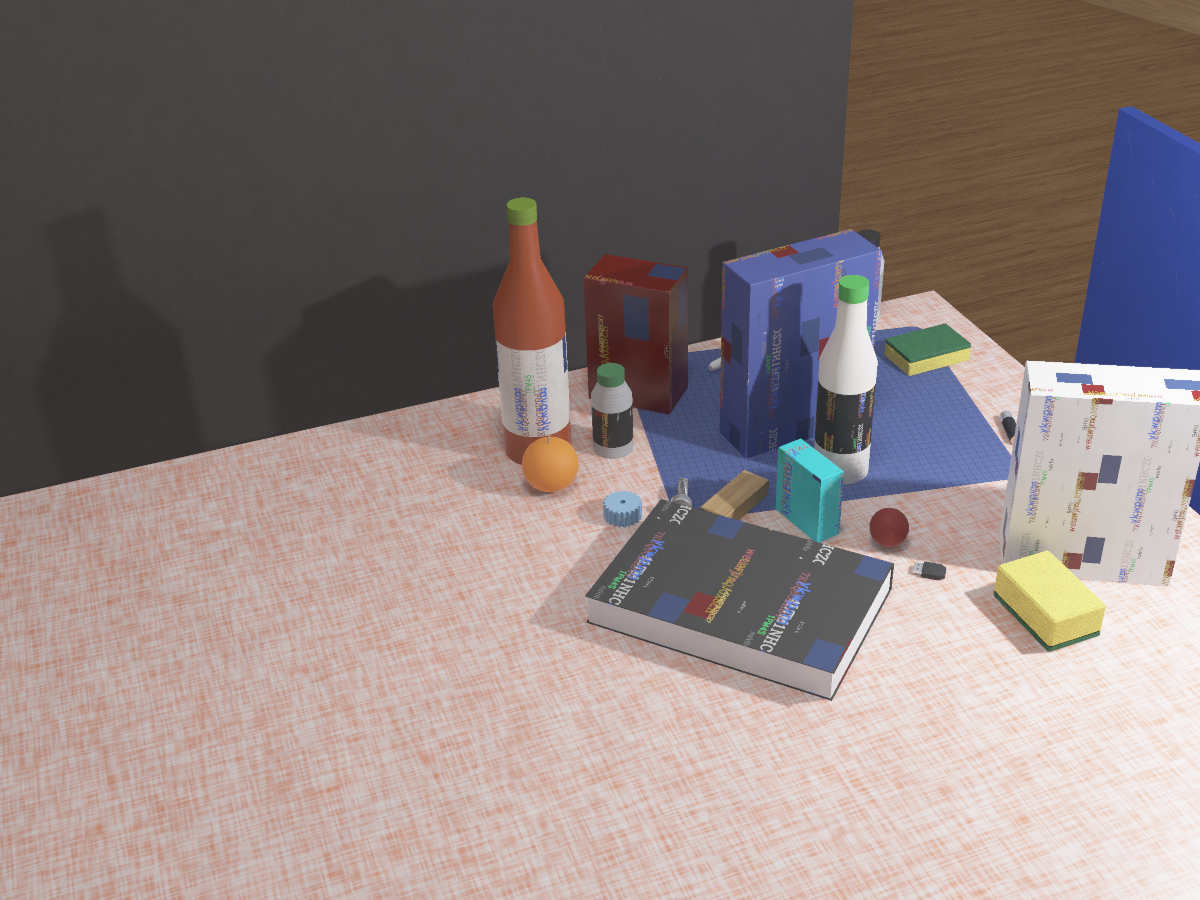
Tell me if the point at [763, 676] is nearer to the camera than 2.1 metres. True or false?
true
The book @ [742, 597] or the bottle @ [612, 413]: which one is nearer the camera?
the book
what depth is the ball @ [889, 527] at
roughly 1.48 metres
